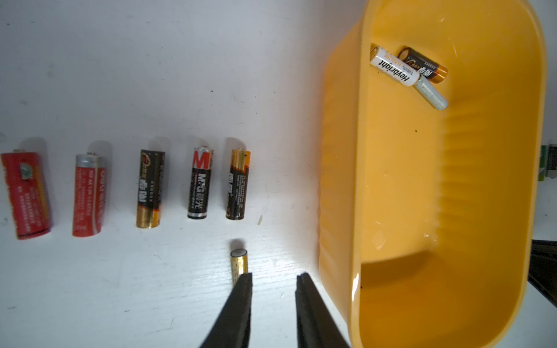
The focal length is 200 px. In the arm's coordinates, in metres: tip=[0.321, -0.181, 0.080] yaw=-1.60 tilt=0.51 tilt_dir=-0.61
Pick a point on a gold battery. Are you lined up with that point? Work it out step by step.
Gold battery: pixel (238, 255)
Spot straight below the gripper: (251, 232)
Gap right in the picture ≈ -0.012 m
Gap up in the picture ≈ -0.012 m
Picture right, in the arm's axes = (cos(yaw), sin(yaw)) = (cos(-1.60), sin(-1.60)) = (-0.029, -1.000)
Picture up, in the arm's axes = (-sin(yaw), cos(yaw)) = (1.000, -0.029)
Move = gap right × picture right + gap up × picture up = -0.012 × (-0.029, -1.000) + (-0.012) × (1.000, -0.029) = (-0.012, 0.012) m
Goal = tip + move = (0.321, -0.181) + (-0.012, 0.012) = (0.309, -0.169) m
Distance to move = √((-0.012)² + 0.012²) = 0.017 m
Lined up (within 0.02 m)? 0.017 < 0.02, so yes
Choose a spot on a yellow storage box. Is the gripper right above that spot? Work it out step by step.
Yellow storage box: pixel (428, 175)
Spot straight below the gripper: (251, 232)
Gap right in the picture ≈ 0.183 m
Gap up in the picture ≈ 0.040 m
Picture right, in the arm's axes = (cos(yaw), sin(yaw)) = (cos(-1.60), sin(-1.60)) = (-0.029, -1.000)
Picture up, in the arm's axes = (-sin(yaw), cos(yaw)) = (1.000, -0.029)
Move = gap right × picture right + gap up × picture up = 0.183 × (-0.029, -1.000) + 0.040 × (1.000, -0.029) = (0.035, -0.184) m
Goal = tip + move = (0.321, -0.181) + (0.035, -0.184) = (0.356, -0.365) m
Distance to move = √(0.035² + (-0.184)²) = 0.187 m
Lined up (within 0.02 m)? 0.187 ≥ 0.02, so no
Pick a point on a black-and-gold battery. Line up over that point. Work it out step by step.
Black-and-gold battery: pixel (151, 167)
Spot straight below the gripper: (251, 232)
Gap right in the picture ≈ -0.068 m
Gap up in the picture ≈ 0.051 m
Picture right, in the arm's axes = (cos(yaw), sin(yaw)) = (cos(-1.60), sin(-1.60)) = (-0.029, -1.000)
Picture up, in the arm's axes = (-sin(yaw), cos(yaw)) = (1.000, -0.029)
Move = gap right × picture right + gap up × picture up = -0.068 × (-0.029, -1.000) + 0.051 × (1.000, -0.029) = (0.053, 0.067) m
Goal = tip + move = (0.321, -0.181) + (0.053, 0.067) = (0.374, -0.114) m
Distance to move = √(0.053² + 0.067²) = 0.085 m
Lined up to begin with (within 0.02 m)? 0.085 ≥ 0.02, so no
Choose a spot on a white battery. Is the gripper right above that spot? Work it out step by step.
White battery: pixel (383, 61)
Spot straight below the gripper: (251, 232)
Gap right in the picture ≈ 0.112 m
Gap up in the picture ≈ 0.135 m
Picture right, in the arm's axes = (cos(yaw), sin(yaw)) = (cos(-1.60), sin(-1.60)) = (-0.029, -1.000)
Picture up, in the arm's axes = (-sin(yaw), cos(yaw)) = (1.000, -0.029)
Move = gap right × picture right + gap up × picture up = 0.112 × (-0.029, -1.000) + 0.135 × (1.000, -0.029) = (0.132, -0.116) m
Goal = tip + move = (0.321, -0.181) + (0.132, -0.116) = (0.453, -0.297) m
Distance to move = √(0.132² + (-0.116)²) = 0.176 m
Lined up (within 0.02 m)? 0.176 ≥ 0.02, so no
